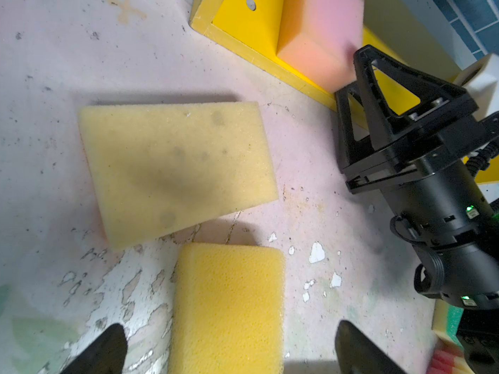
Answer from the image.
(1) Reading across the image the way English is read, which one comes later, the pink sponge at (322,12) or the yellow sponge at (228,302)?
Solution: The pink sponge
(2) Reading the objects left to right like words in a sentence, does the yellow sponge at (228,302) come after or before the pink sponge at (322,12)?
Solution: Before
